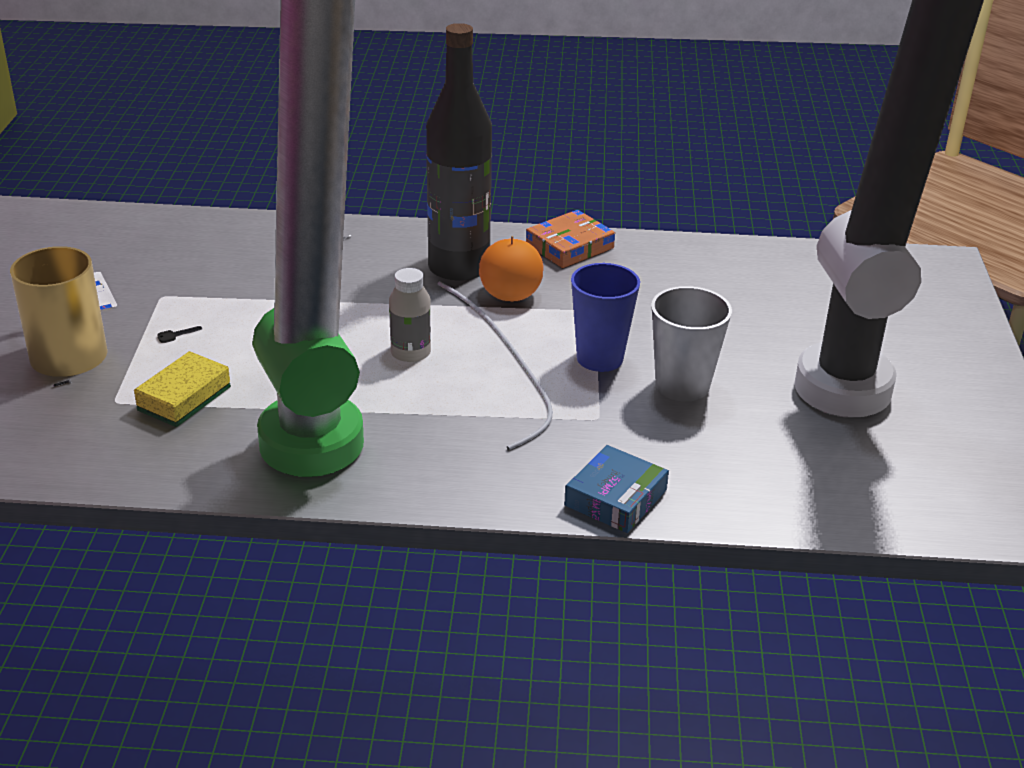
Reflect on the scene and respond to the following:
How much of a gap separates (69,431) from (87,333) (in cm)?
12.2

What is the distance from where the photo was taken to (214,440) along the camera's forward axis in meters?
1.399

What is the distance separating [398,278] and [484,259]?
0.157 metres

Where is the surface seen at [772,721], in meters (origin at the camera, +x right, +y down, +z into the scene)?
(0.415, 0.538, 2.200)

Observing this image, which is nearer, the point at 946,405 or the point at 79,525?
the point at 79,525

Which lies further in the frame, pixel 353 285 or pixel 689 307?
pixel 353 285

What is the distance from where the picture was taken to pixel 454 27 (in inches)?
59.93

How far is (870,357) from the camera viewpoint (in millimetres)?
1437

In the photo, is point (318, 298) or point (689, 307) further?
point (689, 307)

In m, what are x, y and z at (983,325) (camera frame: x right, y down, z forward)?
(0.550, -0.068, 1.609)

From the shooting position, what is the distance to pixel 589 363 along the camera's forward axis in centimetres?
151.0

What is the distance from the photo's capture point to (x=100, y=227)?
1749mm

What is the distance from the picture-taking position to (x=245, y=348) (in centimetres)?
153.5

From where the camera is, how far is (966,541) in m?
1.300

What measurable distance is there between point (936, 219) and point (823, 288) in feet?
3.475

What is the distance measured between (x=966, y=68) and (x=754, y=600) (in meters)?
1.156

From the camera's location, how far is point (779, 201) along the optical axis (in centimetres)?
364.6

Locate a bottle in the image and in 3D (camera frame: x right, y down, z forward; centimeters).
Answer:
[410, 317], at (-10.9, -7.2, 148.7)
